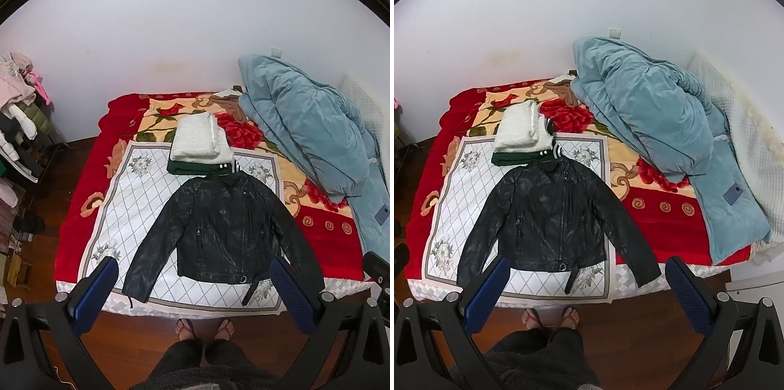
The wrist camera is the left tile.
* **camera-to-mat located at (132, 192) distance:** 88.7 cm
* **lens-to-bed located at (83, 192) distance:** 86.3 cm
* **Euclidean distance the bed located at (83, 192) to pixel (232, 49):** 137.9 cm
* **pixel (134, 140) camera depth:** 109.5 cm
* **more distant of pixel (58, 216) / pixel (58, 164):** Pixel (58, 164)
